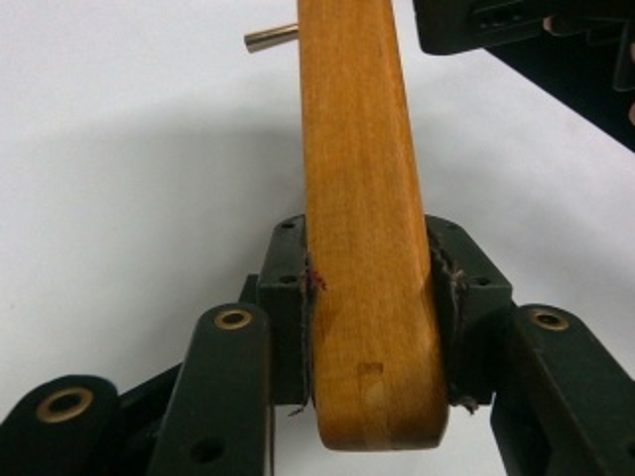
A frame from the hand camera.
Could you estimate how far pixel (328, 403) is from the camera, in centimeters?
7.8 cm from the camera.
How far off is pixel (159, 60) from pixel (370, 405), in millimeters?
My estimate is 256 mm.
